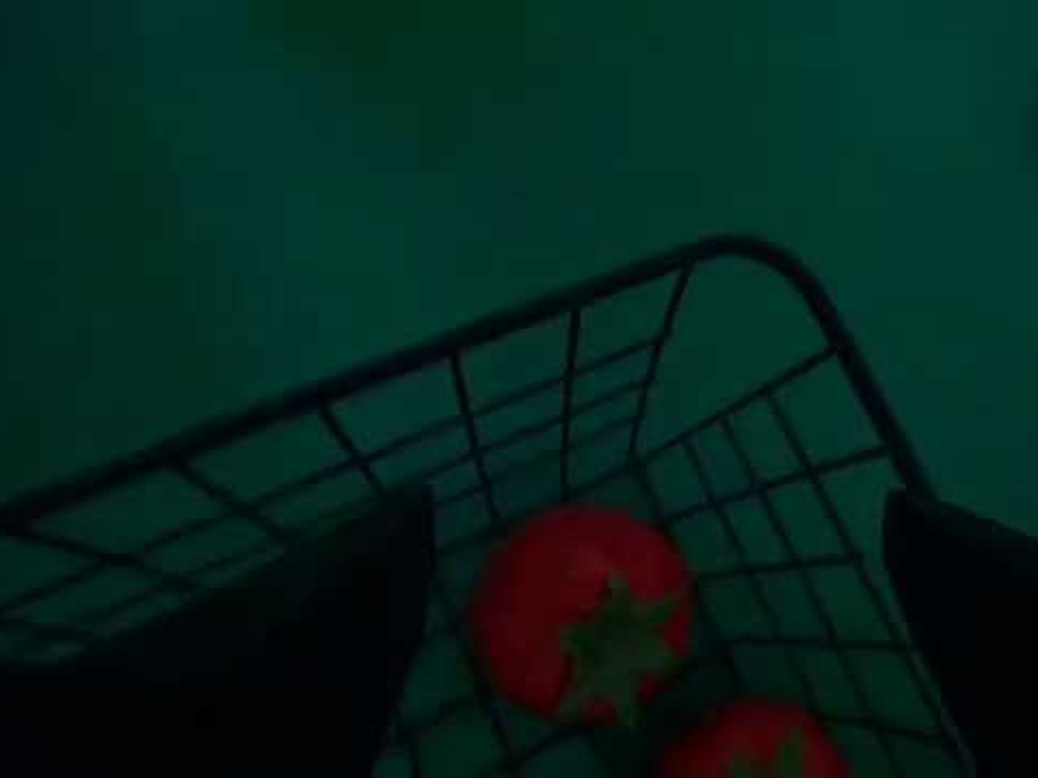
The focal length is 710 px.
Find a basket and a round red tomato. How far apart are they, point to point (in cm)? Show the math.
Basket: pixel (669, 398), depth ≈ 28.1 cm
Round red tomato: pixel (582, 595), depth ≈ 19.8 cm
Gap across the image ≈ 6.4 cm
Depth gap = 28.1 − 19.8 = 8.3 cm
Straight-line distance = √(gap across the image² + depth gap²) = √(6.4² + 8.3²) = 10.5 cm
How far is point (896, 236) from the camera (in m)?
0.310
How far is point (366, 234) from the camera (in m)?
0.283
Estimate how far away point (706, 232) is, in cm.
30.0
